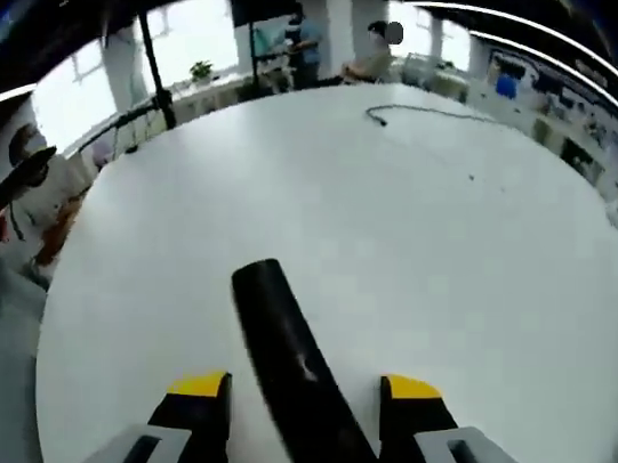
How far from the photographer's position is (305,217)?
0.22 meters

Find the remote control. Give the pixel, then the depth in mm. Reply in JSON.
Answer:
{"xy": [299, 379], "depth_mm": 110}

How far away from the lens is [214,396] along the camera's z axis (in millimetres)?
75

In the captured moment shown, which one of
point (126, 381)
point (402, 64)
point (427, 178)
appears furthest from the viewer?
point (402, 64)

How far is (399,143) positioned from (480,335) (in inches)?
11.99

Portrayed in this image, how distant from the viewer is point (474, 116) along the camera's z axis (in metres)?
0.53

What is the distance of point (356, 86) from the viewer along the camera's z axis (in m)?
0.79

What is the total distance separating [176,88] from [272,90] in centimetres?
169.0

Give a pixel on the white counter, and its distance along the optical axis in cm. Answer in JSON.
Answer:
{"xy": [426, 217], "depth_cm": 21.3}

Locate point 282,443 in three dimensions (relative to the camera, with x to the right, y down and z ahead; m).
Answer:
(-0.013, 0.111, 0.091)

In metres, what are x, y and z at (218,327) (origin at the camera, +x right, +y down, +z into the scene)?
(-0.062, 0.065, 0.148)

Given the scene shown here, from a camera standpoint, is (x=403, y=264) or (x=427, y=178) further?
(x=427, y=178)

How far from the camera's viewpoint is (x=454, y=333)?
12.8 centimetres

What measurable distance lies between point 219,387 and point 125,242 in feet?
0.81

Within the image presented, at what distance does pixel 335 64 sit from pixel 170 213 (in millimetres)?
3895

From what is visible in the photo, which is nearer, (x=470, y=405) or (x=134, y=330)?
(x=470, y=405)

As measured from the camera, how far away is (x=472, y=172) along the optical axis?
278 mm

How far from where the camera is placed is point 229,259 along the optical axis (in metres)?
0.19

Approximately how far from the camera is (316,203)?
0.781 feet
